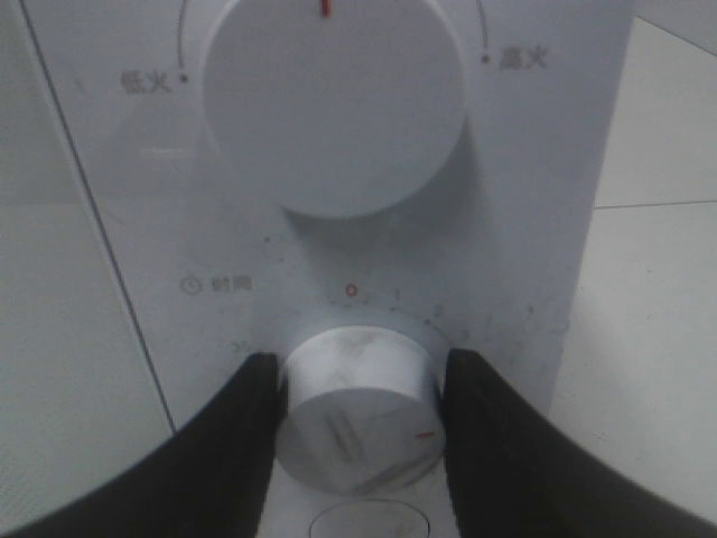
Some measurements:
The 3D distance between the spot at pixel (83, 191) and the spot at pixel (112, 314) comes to 0.029 meters.
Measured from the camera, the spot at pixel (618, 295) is 0.330 meters away.
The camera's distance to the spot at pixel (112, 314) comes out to 0.118 meters.
